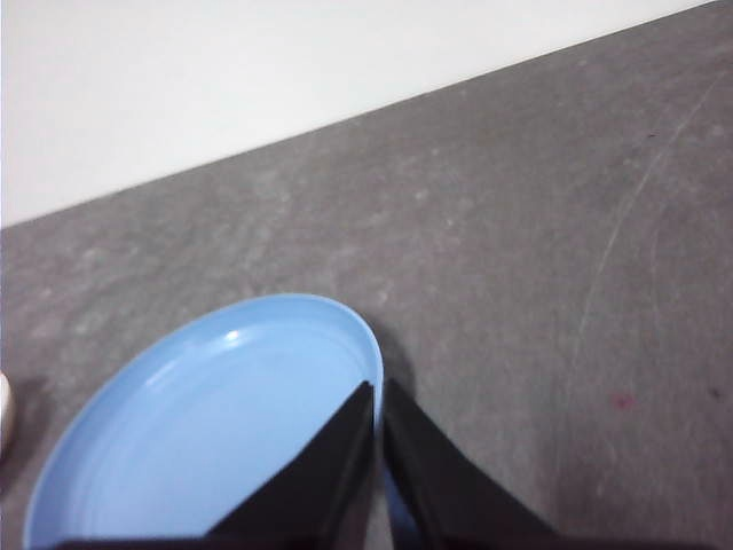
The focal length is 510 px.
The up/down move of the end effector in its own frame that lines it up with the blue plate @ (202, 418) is 12.2 cm down.
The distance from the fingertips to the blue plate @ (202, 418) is 22.3 cm.
